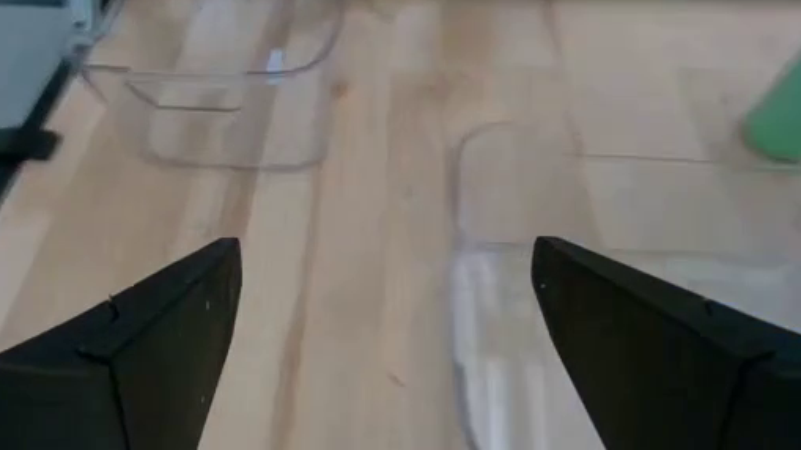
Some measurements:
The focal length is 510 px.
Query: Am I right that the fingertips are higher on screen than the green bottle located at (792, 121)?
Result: no
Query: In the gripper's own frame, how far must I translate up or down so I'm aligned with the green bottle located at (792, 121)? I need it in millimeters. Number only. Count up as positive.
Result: -36
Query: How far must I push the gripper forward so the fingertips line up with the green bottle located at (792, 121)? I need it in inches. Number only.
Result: 9.5
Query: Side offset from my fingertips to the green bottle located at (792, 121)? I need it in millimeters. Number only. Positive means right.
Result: 303
